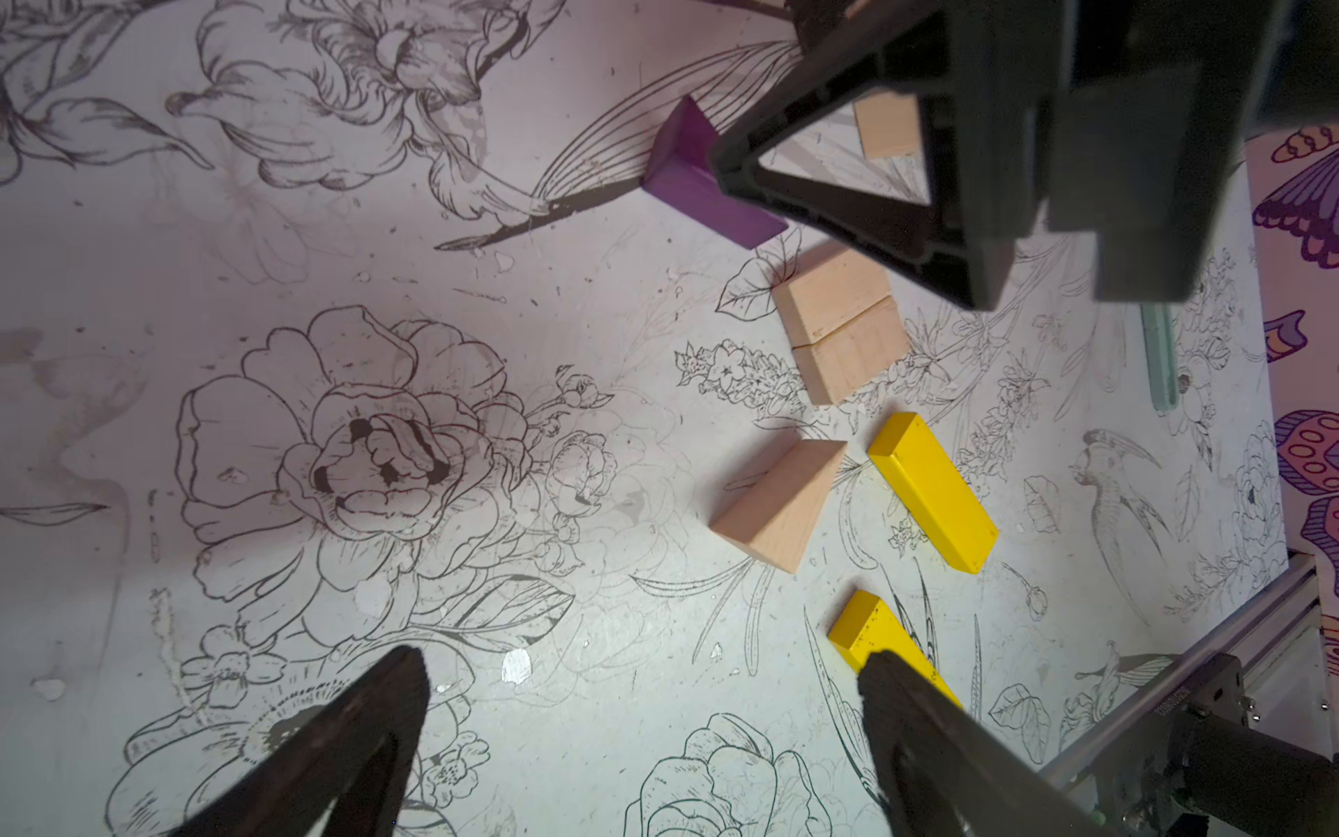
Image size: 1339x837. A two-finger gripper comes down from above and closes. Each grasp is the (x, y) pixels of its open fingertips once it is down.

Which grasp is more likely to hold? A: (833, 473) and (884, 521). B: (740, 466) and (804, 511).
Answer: B

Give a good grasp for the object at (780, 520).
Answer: [[711, 563], [825, 425]]

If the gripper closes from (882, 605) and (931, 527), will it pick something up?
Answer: No

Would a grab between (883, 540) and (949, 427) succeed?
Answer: Yes

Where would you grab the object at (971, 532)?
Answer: [[905, 544], [950, 451]]

